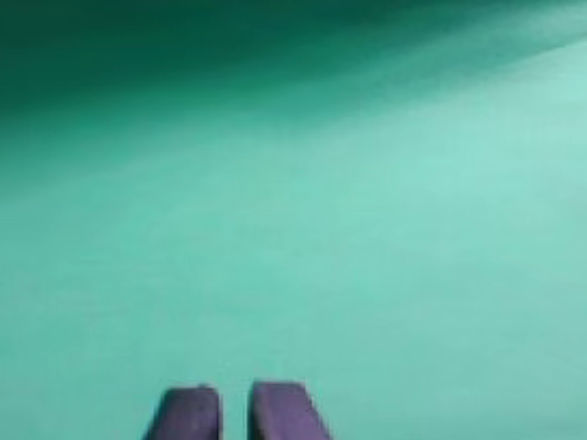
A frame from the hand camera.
* **point (460, 363) z distance from camera:** 35.9 centimeters.
* **deeper object, point (449, 128) vs point (109, 248):** Point (449, 128).
* **farthest of point (572, 85) and point (150, 178):** Point (572, 85).
* **depth separation point (538, 228) to point (434, 83):** 9.0 centimeters.
